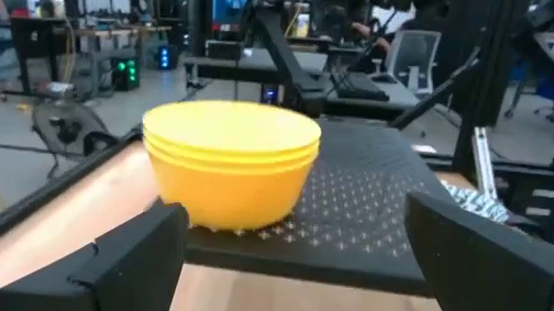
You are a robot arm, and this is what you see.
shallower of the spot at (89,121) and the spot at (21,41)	The spot at (89,121)
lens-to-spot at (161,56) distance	5.81 m
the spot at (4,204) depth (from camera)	2.09 m
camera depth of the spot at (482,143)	0.74 m
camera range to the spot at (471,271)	0.08 m
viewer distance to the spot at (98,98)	4.51 m
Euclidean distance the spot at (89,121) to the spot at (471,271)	2.77 m
